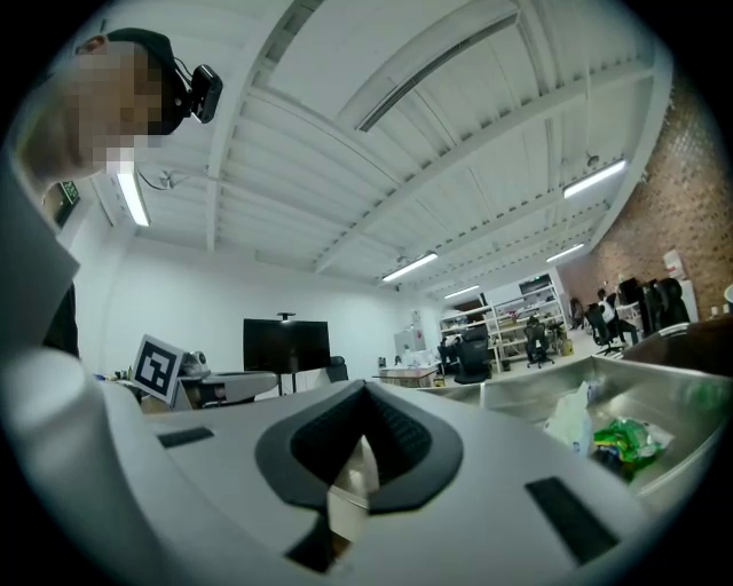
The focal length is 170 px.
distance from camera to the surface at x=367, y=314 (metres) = 3.7
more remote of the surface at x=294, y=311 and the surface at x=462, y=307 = surface at x=462, y=307
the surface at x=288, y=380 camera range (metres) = 2.3
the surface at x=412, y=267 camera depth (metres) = 2.8
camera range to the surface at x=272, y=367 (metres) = 2.0
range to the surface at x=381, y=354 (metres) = 3.6
